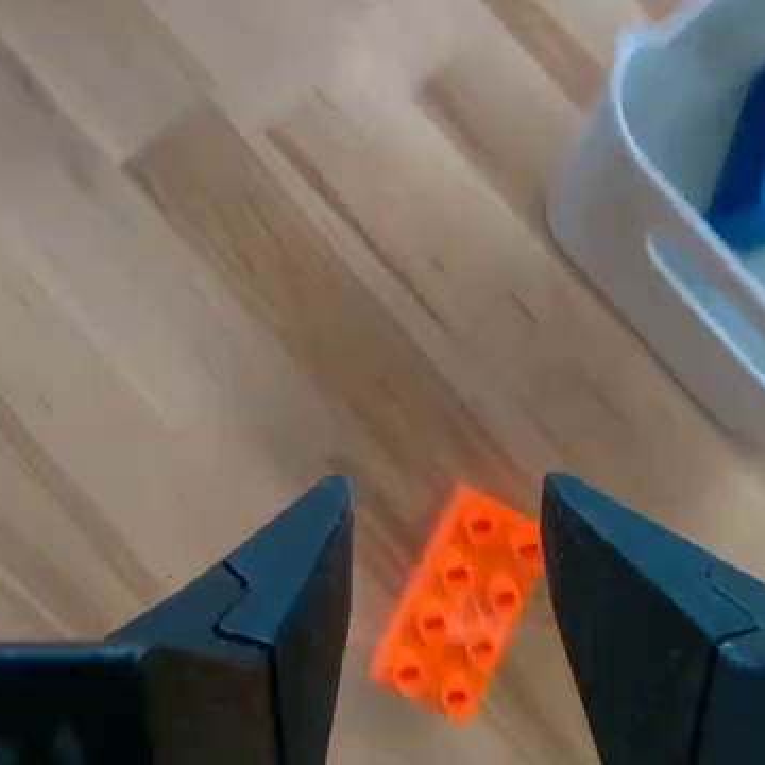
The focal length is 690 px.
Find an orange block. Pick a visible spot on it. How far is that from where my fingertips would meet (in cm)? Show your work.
Where the fingertips would meet: pixel (456, 502), depth ≈ 10.9 cm
Orange block: pixel (468, 591), depth ≈ 20.7 cm
Ahead = object depth − fingertip depth = 20.7 − 10.9 = 9.8 cm
Right of the fingertips ≈ 1.3 cm
Down from the fingertips ≈ 4.4 cm
Straight-line distance = √(ahead² + right² + down²) = √(9.8² + 1.3² + 4.4²) = 10.8 cm
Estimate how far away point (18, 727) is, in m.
0.036
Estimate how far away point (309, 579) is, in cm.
7.3
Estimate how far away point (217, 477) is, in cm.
22.6
